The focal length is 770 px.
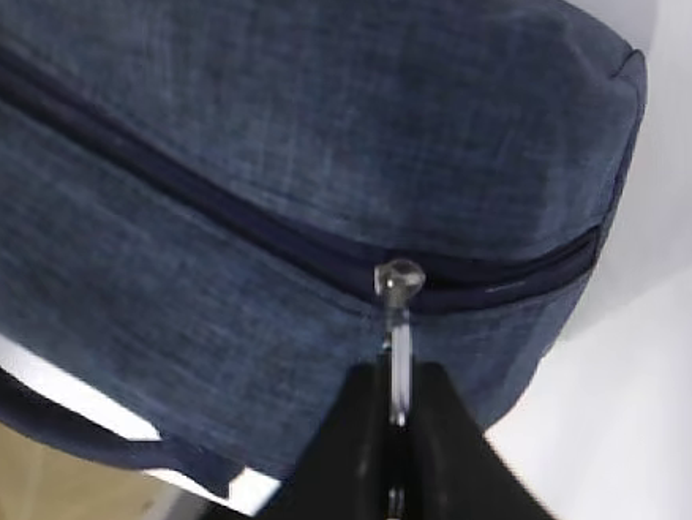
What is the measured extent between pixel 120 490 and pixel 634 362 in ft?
3.95

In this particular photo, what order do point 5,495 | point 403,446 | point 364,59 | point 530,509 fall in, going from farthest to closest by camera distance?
point 5,495 → point 364,59 → point 403,446 → point 530,509

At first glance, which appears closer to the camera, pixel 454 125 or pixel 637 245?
pixel 454 125

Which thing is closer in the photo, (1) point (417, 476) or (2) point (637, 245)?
(1) point (417, 476)

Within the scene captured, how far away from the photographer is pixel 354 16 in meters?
0.14

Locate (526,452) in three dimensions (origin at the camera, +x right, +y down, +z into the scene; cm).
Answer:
(7.9, 8.4, 33.3)

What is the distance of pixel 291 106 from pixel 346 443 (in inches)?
2.87

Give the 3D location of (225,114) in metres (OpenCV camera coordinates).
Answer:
(-0.023, -0.028, 0.150)

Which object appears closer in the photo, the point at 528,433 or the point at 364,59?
the point at 364,59

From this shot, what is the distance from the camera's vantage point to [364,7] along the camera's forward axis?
13.6 centimetres

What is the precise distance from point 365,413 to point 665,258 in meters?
0.25

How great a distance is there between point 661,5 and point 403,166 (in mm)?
213

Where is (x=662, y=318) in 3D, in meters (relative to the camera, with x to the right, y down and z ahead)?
(0.130, 0.024, 0.312)

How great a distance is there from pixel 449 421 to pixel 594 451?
25.4 cm

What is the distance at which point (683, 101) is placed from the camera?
0.994 feet

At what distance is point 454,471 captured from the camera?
8.5 centimetres

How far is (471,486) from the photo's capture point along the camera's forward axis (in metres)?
0.08

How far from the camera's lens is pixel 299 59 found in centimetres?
14.1

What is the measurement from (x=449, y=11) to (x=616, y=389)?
0.23 metres

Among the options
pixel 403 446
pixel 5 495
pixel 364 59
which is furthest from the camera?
pixel 5 495

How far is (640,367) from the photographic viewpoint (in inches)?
12.45

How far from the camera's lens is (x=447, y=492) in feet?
0.27

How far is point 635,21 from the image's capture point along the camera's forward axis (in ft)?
1.00
